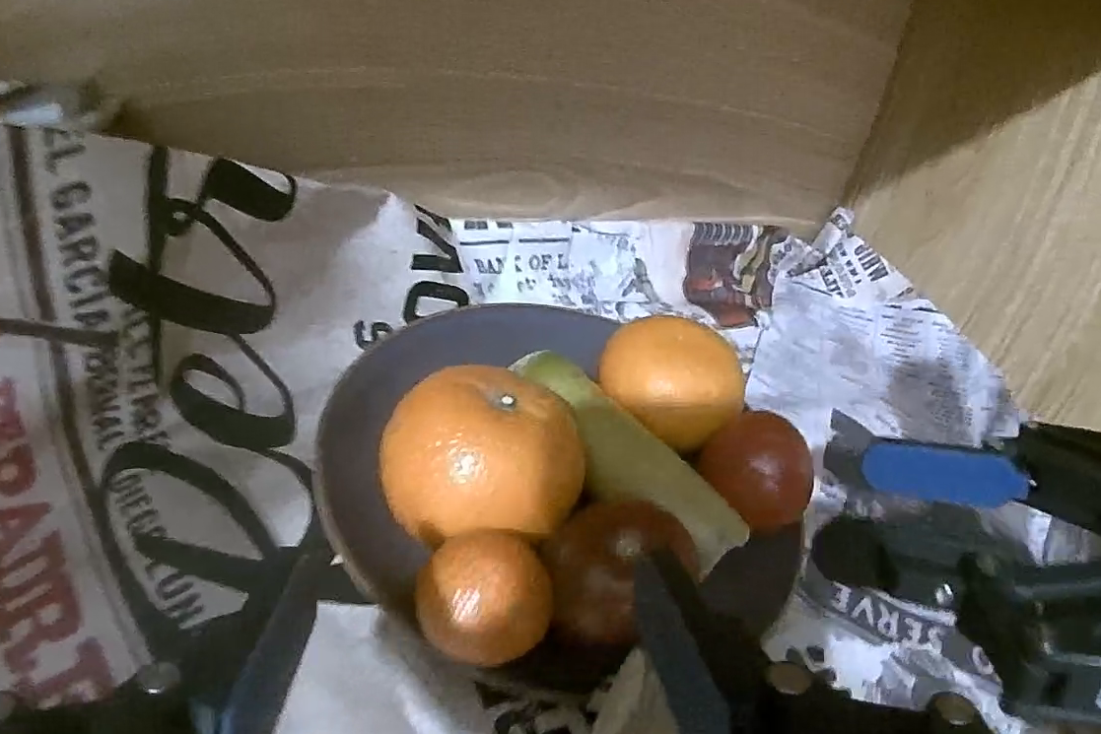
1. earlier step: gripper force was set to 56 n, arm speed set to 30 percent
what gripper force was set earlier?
56 n
2. Estimate the small orange near (484,595)'s real width, not how big it looks in the image. Measure in inches.
Something like 1.5 inches.
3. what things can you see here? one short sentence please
there's a dark round dish of orange, red and green fruit-like things on printed newspaper-style paper, with wooden panels behind and black gripper parts in front.
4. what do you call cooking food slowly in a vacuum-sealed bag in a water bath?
sous vide
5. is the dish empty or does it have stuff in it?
it has stuff in it
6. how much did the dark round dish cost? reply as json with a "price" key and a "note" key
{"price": null, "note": "can't tell the price from a photo"}
